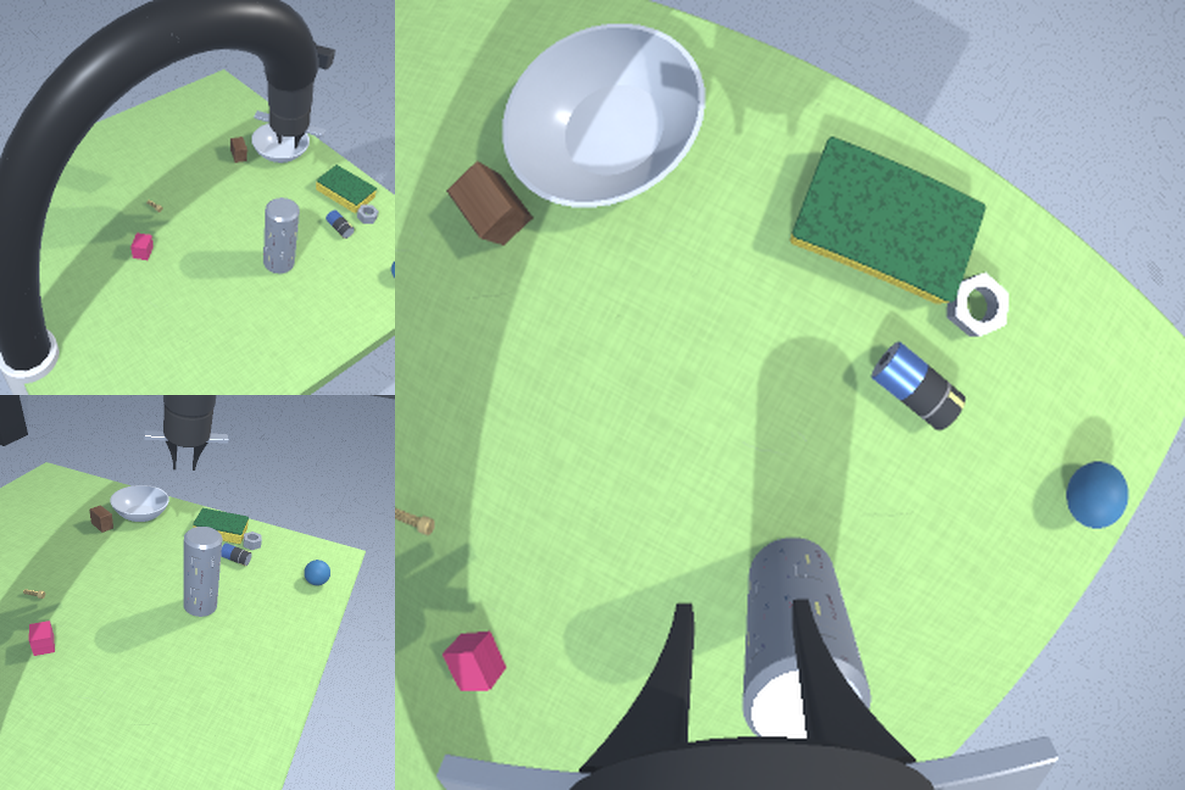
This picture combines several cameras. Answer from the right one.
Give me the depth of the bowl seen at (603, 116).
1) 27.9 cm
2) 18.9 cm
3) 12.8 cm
1) 27.9 cm
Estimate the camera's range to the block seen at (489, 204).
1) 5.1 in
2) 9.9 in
2) 9.9 in
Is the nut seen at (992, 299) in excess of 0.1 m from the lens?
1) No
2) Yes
2) Yes
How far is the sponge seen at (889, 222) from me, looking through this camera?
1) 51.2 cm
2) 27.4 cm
2) 27.4 cm
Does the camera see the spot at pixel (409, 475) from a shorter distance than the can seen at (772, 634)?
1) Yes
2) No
2) No
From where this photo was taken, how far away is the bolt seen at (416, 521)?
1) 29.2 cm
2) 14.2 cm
1) 29.2 cm
